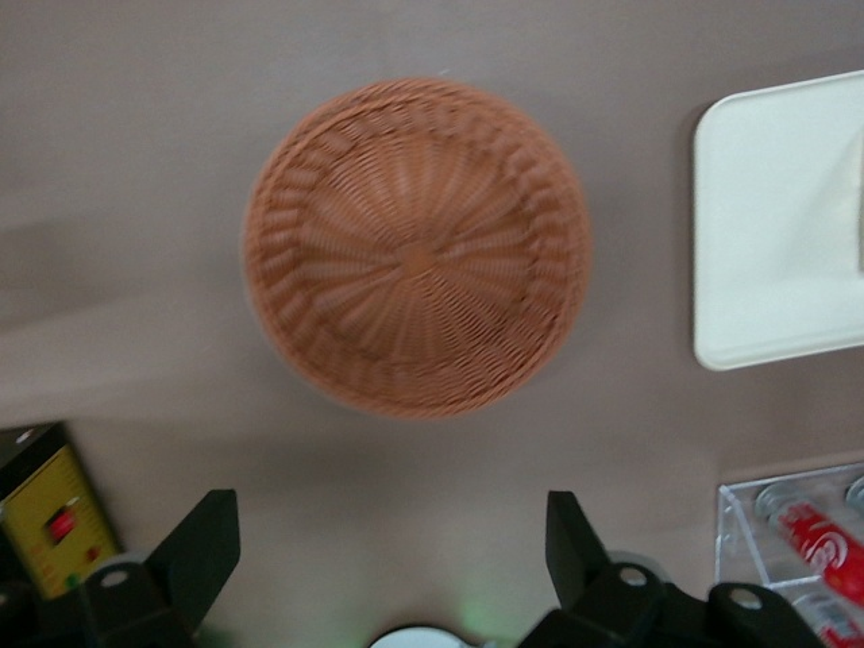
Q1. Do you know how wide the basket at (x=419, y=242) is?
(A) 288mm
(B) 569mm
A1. A

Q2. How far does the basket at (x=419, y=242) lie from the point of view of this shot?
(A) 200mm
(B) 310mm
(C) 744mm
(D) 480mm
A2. D

